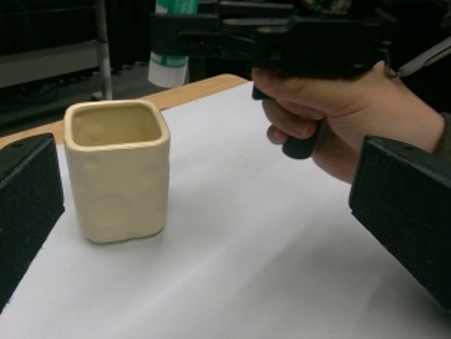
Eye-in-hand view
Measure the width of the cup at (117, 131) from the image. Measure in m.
Around 0.078 metres across.
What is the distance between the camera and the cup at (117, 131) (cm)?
31.5 centimetres.
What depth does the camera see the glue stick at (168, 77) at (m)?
I'd estimate 0.235 metres.
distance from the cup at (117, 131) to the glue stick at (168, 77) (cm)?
Around 10.2 centimetres, point to point.
